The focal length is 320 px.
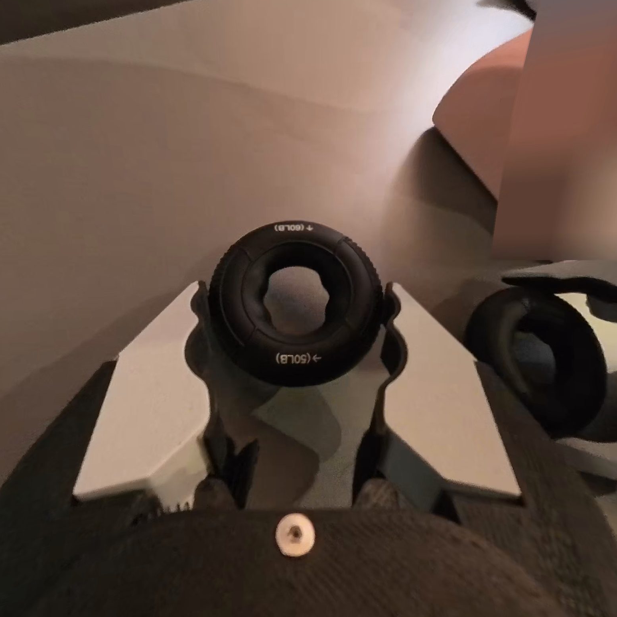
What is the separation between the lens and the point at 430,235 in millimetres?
214

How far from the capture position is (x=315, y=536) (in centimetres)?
5.0

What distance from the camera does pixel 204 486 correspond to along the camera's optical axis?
6.0cm

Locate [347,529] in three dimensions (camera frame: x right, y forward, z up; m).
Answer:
(0.006, 0.050, -0.035)

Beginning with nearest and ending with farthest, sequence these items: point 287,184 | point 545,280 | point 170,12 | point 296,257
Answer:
point 296,257
point 545,280
point 287,184
point 170,12

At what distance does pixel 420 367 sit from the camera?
8.9cm

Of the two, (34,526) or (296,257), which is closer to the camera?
(34,526)

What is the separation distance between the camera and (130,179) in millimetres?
176

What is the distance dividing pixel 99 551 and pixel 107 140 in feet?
0.679

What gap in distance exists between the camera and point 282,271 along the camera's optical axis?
17.6cm

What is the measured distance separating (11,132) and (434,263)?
250 mm

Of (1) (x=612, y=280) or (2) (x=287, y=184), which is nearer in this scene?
(1) (x=612, y=280)

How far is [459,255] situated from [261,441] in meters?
0.168

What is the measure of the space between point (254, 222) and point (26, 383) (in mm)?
129

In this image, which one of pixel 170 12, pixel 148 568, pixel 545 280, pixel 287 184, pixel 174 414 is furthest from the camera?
pixel 170 12

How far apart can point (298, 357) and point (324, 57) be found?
10.40 inches

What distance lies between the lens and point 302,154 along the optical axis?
0.215 metres

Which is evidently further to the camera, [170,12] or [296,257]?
[170,12]

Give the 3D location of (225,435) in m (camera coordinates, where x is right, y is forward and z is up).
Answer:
(-0.036, 0.136, -0.055)

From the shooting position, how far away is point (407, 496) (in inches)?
2.74

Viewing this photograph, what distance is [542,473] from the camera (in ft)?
0.209

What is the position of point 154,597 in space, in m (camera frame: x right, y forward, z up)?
(-0.021, 0.042, -0.039)

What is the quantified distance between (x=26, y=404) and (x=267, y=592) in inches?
5.25
